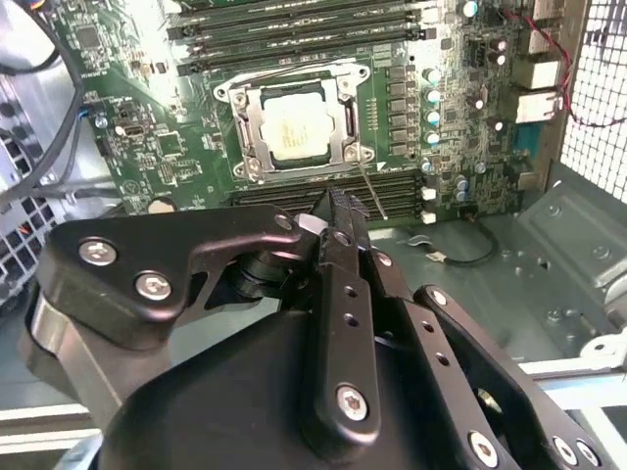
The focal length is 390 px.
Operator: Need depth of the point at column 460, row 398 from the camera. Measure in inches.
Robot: around 2.9 in
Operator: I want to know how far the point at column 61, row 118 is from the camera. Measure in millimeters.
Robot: around 279 mm
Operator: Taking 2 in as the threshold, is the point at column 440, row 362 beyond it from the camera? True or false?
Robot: true
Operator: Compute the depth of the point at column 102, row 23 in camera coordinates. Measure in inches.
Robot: around 9.3 in
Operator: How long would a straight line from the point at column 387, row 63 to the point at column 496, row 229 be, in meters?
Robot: around 0.144 m
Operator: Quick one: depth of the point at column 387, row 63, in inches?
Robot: around 9.8 in
